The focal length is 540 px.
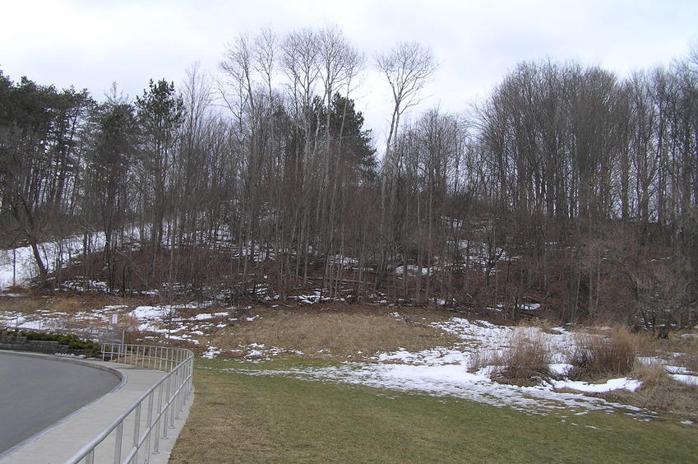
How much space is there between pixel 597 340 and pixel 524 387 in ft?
12.5

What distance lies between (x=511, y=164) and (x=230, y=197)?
988 inches

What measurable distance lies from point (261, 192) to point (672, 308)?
27670 mm

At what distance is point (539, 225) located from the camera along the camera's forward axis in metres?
41.8

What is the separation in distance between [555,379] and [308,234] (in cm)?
2512

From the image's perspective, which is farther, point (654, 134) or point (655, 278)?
point (654, 134)

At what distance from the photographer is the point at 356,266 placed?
141ft

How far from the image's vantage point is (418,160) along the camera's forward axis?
4541 cm

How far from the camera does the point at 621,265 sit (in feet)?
102

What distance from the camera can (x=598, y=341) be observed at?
63.7 feet

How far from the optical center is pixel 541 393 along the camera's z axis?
1703 cm

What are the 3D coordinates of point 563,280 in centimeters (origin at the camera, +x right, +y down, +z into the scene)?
(1606, 360, 4031)

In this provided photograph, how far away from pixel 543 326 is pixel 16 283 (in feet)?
134

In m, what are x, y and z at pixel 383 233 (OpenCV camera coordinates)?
(2.64, 0.09, 41.25)

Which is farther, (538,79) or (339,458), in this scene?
(538,79)

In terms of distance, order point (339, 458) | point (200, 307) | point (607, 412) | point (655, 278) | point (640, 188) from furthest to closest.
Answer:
point (640, 188)
point (200, 307)
point (655, 278)
point (607, 412)
point (339, 458)

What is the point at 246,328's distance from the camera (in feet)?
98.3

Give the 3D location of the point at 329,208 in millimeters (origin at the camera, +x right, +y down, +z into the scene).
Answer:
(-1531, -1819, 41812)

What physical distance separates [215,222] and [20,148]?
17.8 meters

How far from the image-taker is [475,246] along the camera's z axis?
43.3 meters

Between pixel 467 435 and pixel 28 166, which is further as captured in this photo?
pixel 28 166

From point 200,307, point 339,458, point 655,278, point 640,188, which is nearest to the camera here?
point 339,458

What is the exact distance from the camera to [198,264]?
38.5 meters
